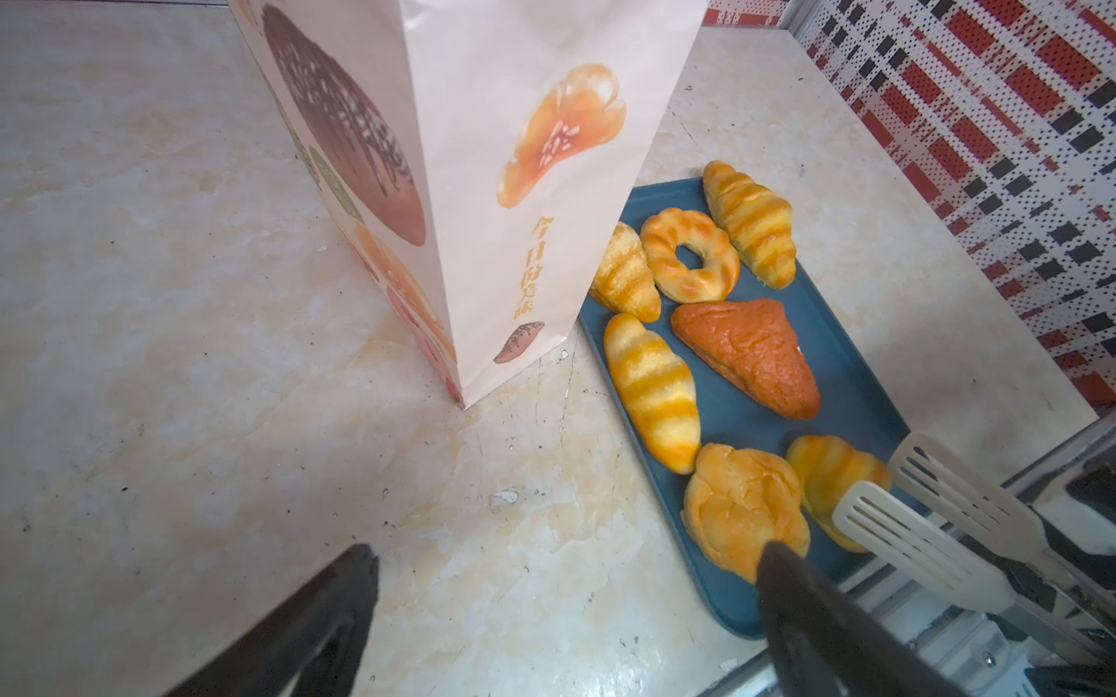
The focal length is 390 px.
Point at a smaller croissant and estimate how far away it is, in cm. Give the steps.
Pixel: (750, 211)
Edge pixels: (714, 160), (795, 274)
Span in pixels = sqrt((795 - 714)^2 + (274 - 160)^2) = 140 px
Physical span ≈ 14.8 cm
Depth = focal length * physical span / span in pixels = 390 * 14.8 / 140 = 41.2 cm
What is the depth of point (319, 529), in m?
0.253
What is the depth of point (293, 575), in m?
0.240
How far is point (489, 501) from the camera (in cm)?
28.2
